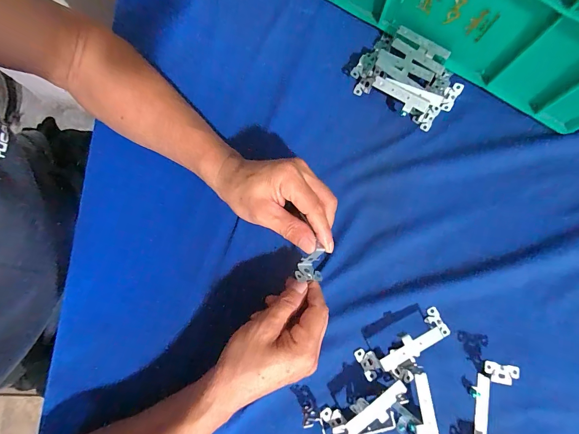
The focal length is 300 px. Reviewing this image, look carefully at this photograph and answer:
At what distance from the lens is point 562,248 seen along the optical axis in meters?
0.338

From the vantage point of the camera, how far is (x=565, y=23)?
0.279 metres

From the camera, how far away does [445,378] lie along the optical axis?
12.91 inches

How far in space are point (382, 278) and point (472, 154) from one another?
0.614 feet

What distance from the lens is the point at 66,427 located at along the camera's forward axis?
0.303m

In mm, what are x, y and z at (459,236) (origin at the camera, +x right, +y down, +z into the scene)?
(194, 23, 343)

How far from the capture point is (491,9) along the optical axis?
299 mm

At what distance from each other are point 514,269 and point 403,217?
0.132 m

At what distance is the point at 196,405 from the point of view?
0.852 ft

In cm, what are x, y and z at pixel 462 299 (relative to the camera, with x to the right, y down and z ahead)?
(19.3, 9.3, 33.5)

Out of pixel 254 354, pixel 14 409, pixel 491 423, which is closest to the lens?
pixel 254 354

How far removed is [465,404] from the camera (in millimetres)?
319

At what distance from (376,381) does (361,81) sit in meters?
0.352

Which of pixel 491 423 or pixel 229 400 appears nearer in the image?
pixel 229 400

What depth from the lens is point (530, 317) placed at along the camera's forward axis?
32.7 centimetres

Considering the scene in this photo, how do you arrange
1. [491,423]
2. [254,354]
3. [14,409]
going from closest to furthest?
[254,354], [491,423], [14,409]

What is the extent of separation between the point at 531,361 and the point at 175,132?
1.480 feet

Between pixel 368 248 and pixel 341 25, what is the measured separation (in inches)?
11.80

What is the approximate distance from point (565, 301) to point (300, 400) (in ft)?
1.016

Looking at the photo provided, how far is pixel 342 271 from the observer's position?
1.135 feet

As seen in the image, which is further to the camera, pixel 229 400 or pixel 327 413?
pixel 327 413

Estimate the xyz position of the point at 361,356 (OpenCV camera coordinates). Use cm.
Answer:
(7.8, 15.3, 32.9)

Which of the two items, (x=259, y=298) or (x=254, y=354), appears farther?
(x=259, y=298)
